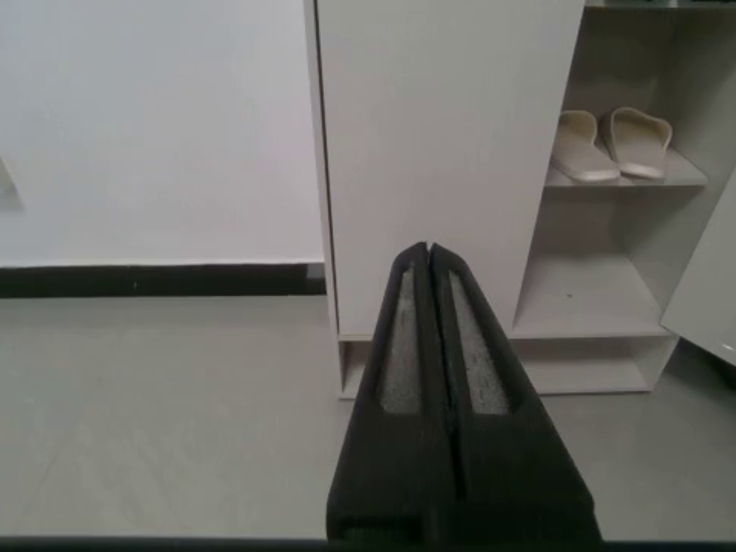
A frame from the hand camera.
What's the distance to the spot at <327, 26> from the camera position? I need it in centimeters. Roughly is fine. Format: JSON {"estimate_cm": 43}
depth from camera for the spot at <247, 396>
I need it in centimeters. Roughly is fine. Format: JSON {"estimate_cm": 77}
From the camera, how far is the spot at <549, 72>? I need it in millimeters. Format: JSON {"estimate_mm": 460}
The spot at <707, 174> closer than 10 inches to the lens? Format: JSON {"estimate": false}
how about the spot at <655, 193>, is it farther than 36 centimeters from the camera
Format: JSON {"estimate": true}
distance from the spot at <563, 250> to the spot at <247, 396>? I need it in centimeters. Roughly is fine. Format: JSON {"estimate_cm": 55}
